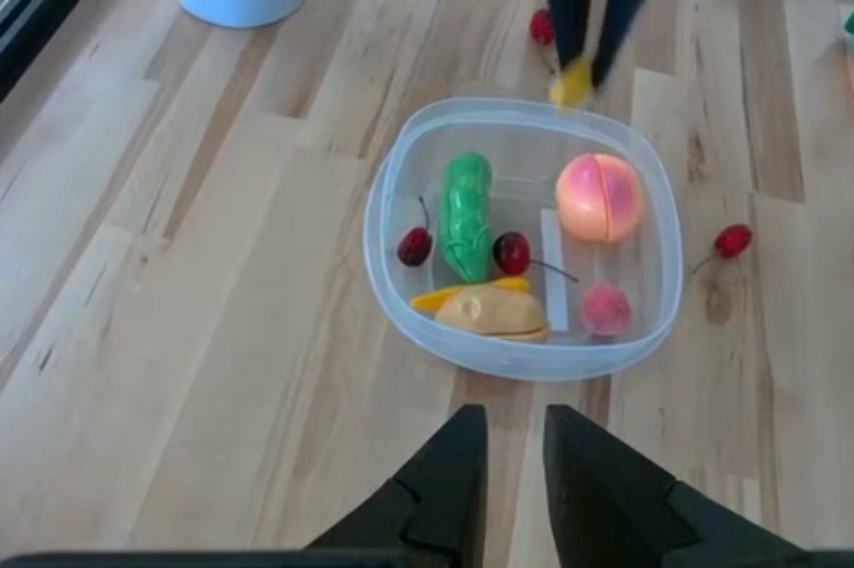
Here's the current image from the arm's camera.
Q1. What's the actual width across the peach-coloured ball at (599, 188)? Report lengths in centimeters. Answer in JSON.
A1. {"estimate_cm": 5.0}

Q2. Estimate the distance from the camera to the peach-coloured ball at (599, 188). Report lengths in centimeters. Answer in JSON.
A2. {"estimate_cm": 33.7}

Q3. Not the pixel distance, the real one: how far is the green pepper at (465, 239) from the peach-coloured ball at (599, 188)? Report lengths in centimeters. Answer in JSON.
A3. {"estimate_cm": 8.4}

